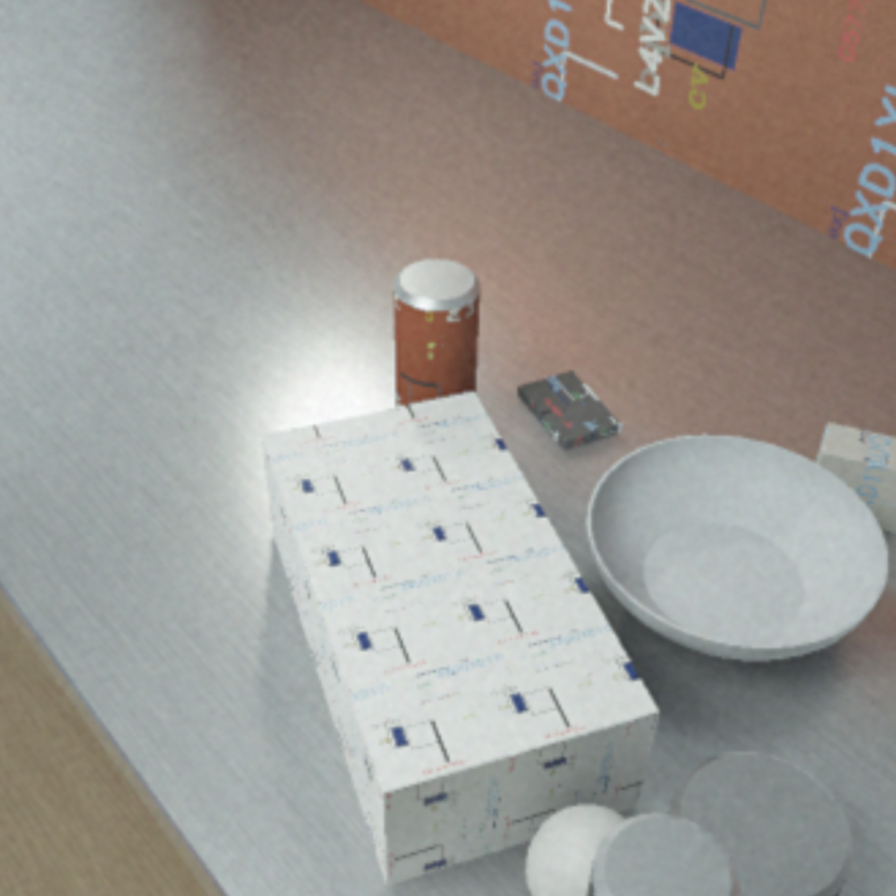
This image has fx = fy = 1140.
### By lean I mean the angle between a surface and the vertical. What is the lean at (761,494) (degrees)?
50 deg

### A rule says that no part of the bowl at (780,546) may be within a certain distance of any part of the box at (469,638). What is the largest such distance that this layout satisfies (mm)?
29 millimetres

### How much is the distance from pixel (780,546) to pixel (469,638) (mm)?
251 millimetres

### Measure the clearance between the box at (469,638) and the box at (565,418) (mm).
74 millimetres

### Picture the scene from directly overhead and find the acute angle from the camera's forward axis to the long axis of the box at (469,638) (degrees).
20 deg

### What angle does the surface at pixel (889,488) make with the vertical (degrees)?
0 deg

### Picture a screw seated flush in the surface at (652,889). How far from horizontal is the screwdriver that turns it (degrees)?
90 deg

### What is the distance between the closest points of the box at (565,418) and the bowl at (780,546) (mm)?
70 millimetres

